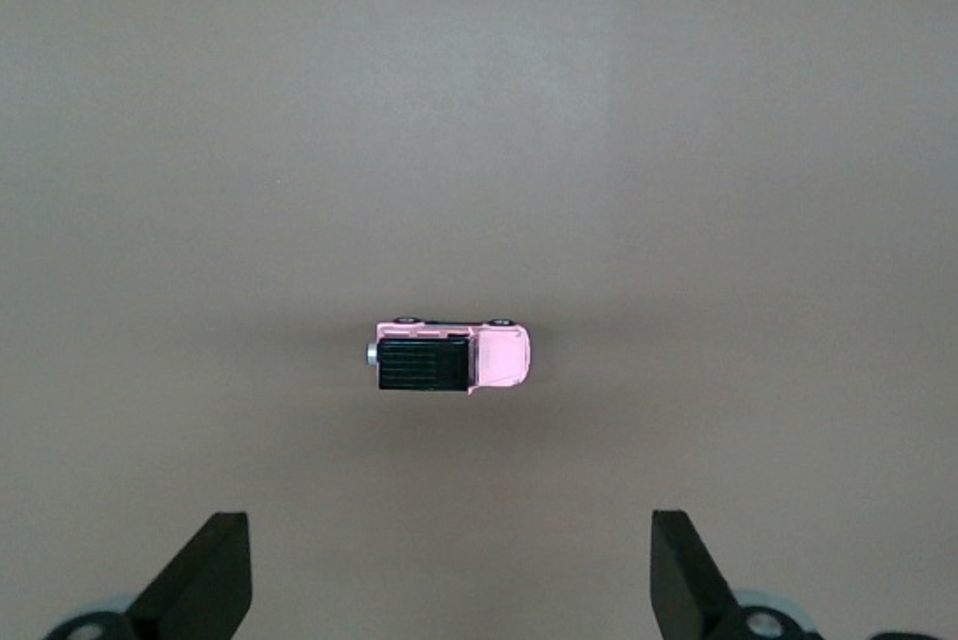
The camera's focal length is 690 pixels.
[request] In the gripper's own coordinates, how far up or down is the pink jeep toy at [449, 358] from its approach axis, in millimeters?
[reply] You'd move 43 millimeters down.
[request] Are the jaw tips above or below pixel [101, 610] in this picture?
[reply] In the picture, the jaw tips are above pixel [101, 610].
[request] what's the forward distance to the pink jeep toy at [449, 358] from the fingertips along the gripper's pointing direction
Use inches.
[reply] The pink jeep toy at [449, 358]: 14.7 inches.
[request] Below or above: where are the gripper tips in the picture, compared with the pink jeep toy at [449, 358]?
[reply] The gripper tips appear below the pink jeep toy at [449, 358] in the picture.
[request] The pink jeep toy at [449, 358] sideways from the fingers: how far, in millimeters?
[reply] That's 26 millimeters left.
